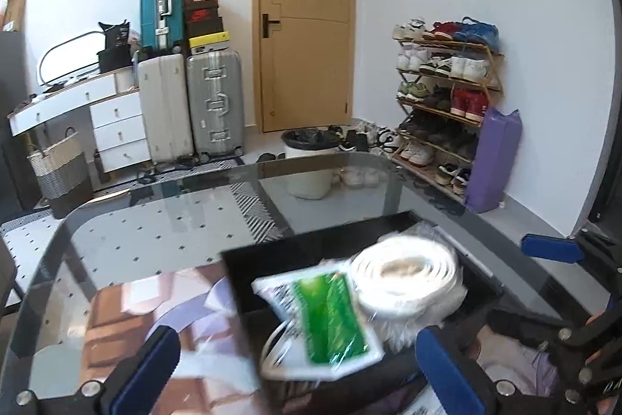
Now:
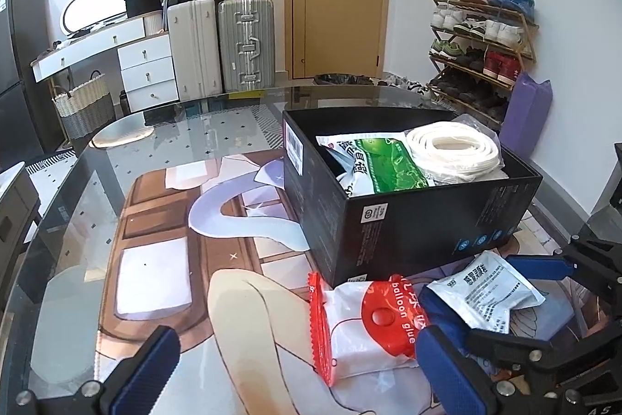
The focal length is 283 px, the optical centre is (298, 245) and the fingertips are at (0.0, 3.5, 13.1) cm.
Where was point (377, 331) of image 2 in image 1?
out of view
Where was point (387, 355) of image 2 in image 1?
out of view
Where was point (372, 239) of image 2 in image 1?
[304, 406]
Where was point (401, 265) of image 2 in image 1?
[343, 409]
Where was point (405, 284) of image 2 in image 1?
out of view
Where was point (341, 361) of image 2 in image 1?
out of view
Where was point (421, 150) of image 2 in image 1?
[367, 283]
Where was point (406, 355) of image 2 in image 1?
out of view
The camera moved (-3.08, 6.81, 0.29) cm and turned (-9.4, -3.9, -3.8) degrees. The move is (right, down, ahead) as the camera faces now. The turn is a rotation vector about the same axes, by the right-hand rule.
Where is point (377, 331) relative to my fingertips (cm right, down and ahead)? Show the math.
Same point in image 1: out of view, so can't triangulate
Depth by eye ≈ 12.9 cm
Right of the camera ≈ 3.8 cm
Down from the camera ≈ 4.2 cm
From the fingertips = (right, down, depth) - fingertips = (3.8, 4.2, 12.9) - (0.0, 3.5, 13.1) = (3.8, 0.7, -0.2) cm
Between the fingers? maybe
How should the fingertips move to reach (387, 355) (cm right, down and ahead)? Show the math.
Same point in image 1: out of view, so can't triangulate
Depth by eye ≈ 12.2 cm
Right of the camera ≈ 4.2 cm
Down from the camera ≈ 5.2 cm
From the fingertips = (right, down, depth) - fingertips = (4.2, 5.2, 12.2) - (0.0, 3.5, 13.1) = (4.2, 1.7, -0.9) cm
Between the fingers? maybe
